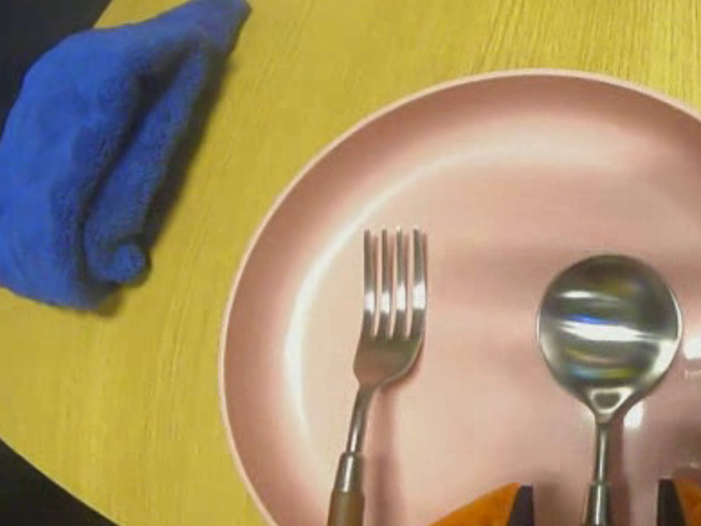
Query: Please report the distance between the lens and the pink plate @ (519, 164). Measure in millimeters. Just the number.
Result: 190
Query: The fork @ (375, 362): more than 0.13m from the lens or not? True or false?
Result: True.
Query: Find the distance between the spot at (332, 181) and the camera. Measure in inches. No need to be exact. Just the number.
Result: 8
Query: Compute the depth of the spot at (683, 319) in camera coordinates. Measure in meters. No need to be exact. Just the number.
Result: 0.15
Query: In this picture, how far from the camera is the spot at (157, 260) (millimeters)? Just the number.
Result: 289
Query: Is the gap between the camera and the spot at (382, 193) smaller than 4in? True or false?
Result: False.
